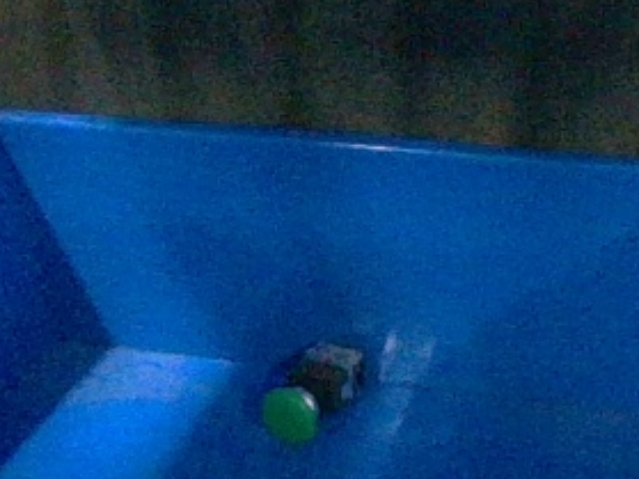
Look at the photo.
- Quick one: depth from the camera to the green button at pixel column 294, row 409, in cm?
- roughly 54.1 cm
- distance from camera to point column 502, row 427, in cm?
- roughly 55.3 cm
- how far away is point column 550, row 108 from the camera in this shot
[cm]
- roughly 51.9 cm
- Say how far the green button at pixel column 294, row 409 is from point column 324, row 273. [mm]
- roughly 94 mm
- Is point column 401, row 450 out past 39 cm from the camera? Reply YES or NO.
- YES
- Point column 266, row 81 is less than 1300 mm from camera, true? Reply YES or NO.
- YES
